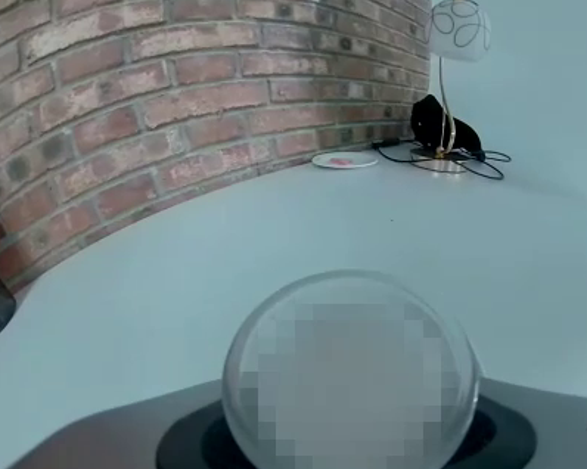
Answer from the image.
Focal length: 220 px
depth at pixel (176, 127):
37.3 cm
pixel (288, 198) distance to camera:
35.5 cm
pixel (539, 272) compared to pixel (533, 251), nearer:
Pixel (539, 272)
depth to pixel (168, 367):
13.4 cm
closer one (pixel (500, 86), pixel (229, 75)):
Pixel (229, 75)
